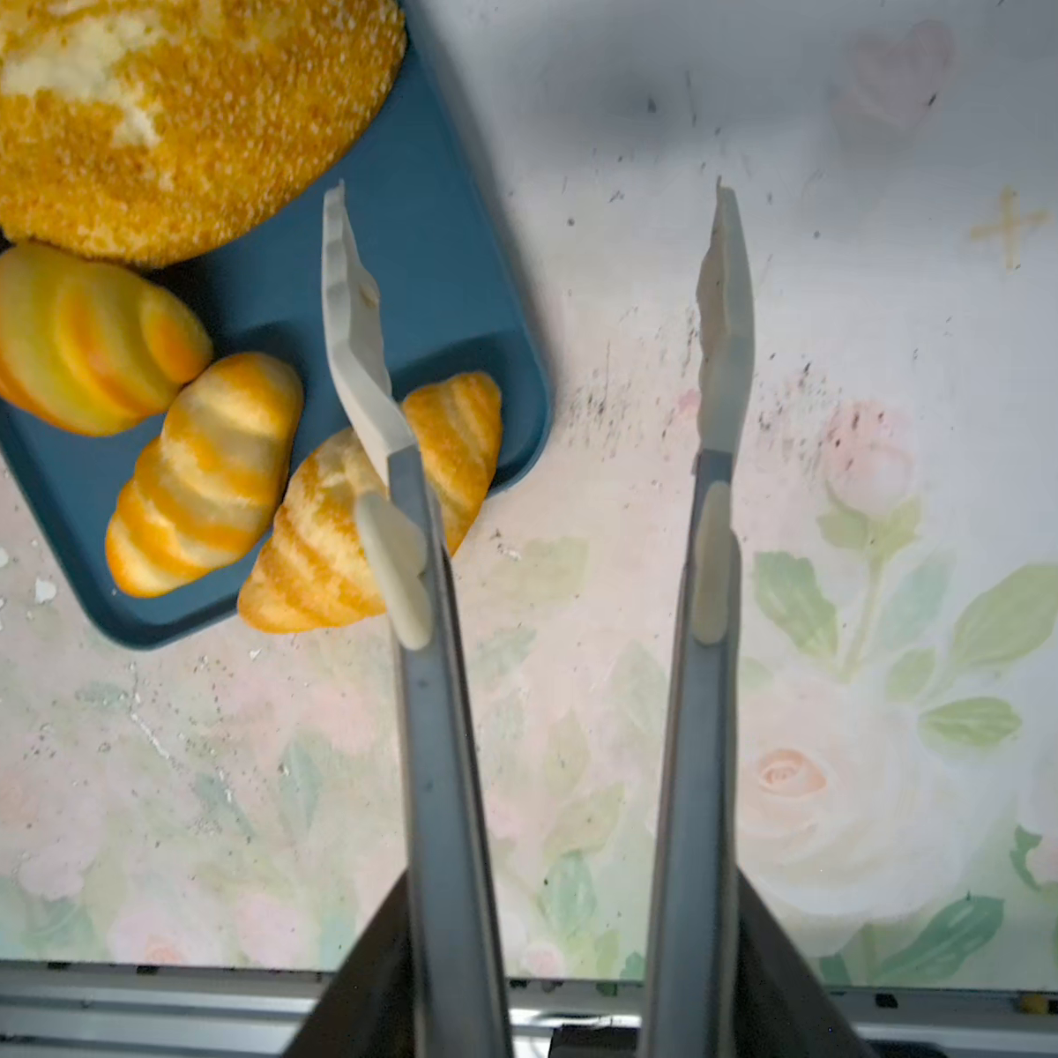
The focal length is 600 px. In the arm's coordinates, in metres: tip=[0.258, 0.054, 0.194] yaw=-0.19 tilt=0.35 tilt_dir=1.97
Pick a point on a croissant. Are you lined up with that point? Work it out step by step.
Croissant: at (204, 490)
Spot straight below the gripper: (635, 596)
Error right in the image ≈ -0.180 m
Error up in the image ≈ 0.047 m
Image right, in the arm's axes = (cos(yaw), sin(yaw)) = (cos(-0.19), sin(-0.19)) = (0.982, -0.189)
Image up, in the arm's axes = (-sin(yaw), cos(yaw)) = (0.189, 0.982)
Move = error right * image right + error up * image up = -0.180 * (0.982, -0.189) + 0.047 * (0.189, 0.982) = (-0.168, 0.080) m
Goal = tip + move = (0.258, 0.054) + (-0.168, 0.080) = (0.090, 0.134) m
Distance to move = sqrt((-0.168)^2 + 0.080^2) = 0.186 m
Lined up (within 0.02 m)? 0.186 >= 0.02, so no
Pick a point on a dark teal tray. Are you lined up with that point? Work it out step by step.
Dark teal tray: at (456, 328)
Spot straight below the gripper: (635, 596)
Error right in the image ≈ -0.078 m
Error up in the image ≈ 0.111 m
Image right, in the arm's axes = (cos(yaw), sin(yaw)) = (cos(-0.19), sin(-0.19)) = (0.982, -0.189)
Image up, in the arm's axes = (-sin(yaw), cos(yaw)) = (0.189, 0.982)
Move = error right * image right + error up * image up = -0.078 * (0.982, -0.189) + 0.111 * (0.189, 0.982) = (-0.056, 0.124) m
Goal = tip + move = (0.258, 0.054) + (-0.056, 0.124) = (0.202, 0.178) m
Distance to move = sqrt((-0.056)^2 + 0.124^2) = 0.136 m
Lined up (within 0.02 m)? 0.136 >= 0.02, so no
